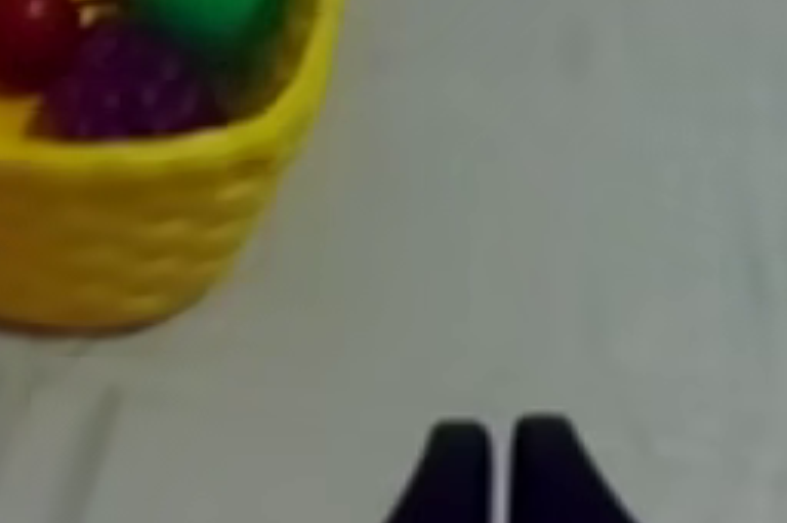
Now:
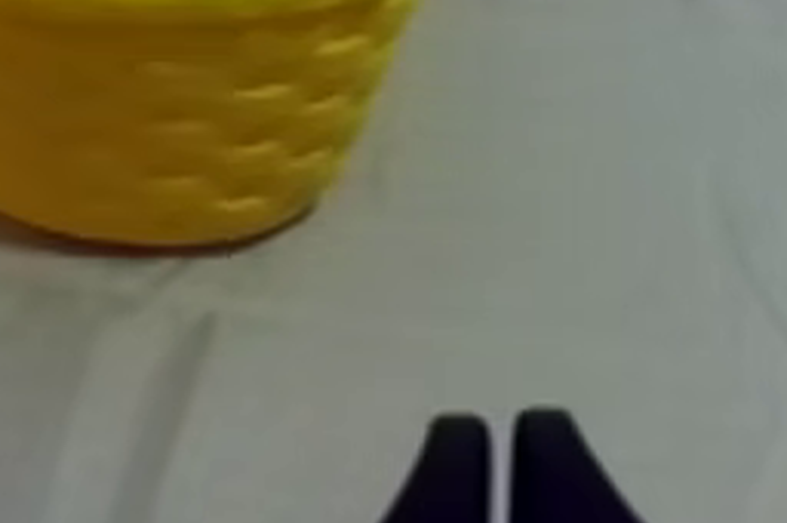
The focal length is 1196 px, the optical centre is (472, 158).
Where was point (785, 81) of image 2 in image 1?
[655, 158]
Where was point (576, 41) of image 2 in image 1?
[462, 108]
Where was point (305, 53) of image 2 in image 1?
[205, 200]
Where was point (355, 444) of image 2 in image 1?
[241, 518]
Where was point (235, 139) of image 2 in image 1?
[141, 258]
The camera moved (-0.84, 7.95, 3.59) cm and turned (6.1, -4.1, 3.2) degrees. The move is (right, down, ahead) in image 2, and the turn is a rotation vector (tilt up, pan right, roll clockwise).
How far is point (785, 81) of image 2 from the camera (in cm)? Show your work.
In image 1: (655, 158)
Lens distortion: too large to triangulate
Depth ≈ 46.6 cm
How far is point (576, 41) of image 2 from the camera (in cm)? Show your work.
In image 1: (462, 108)
Lens distortion: small
With the camera's turn undone = (462, 108) rotated by (-6.1, 4.1, -3.2) degrees = (549, 234)
Disparity in y = 234 - 41 = 193 px
Pixels from centre = 234 - 158 = 76 px
Depth = (focal length * move down - pixels from centre * move ahead) / disparity = (1196 * 7.95 - 76 * 3.59) / 193 = (9508.2 - 272.84) / 193 = 9235.36 / 193 = 47.9 cm
